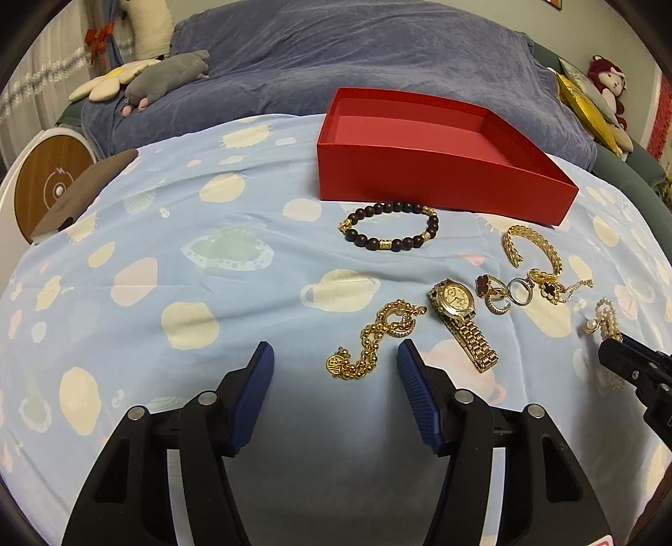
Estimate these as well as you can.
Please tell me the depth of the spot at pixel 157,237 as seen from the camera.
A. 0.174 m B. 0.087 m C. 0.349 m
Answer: A.
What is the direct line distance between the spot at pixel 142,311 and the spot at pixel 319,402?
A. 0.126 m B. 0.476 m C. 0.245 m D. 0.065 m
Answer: A.
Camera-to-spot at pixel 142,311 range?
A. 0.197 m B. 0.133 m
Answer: B.
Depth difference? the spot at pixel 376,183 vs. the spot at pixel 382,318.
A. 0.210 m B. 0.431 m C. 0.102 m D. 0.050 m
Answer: D.
